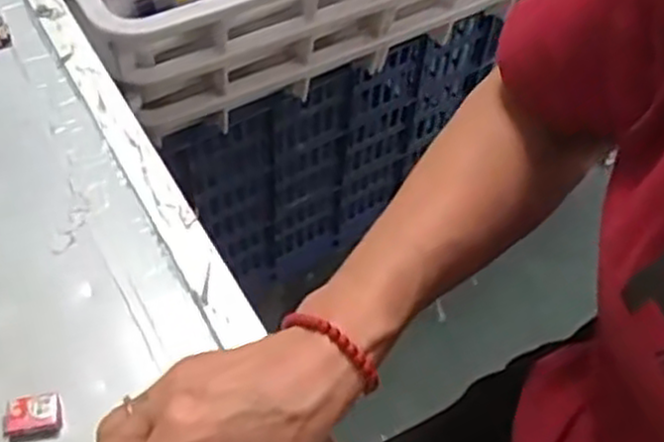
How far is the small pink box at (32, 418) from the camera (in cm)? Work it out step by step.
Endpoints: (2, 420), (63, 420)
Actual size ≈ 3.1 cm
Size in the image = 63 - 2 = 61 px
Focal length ≈ 760 px
Distance from the camera = focal length · actual size / size in the image = 760 · 3.1 / 61 = 38.6 cm
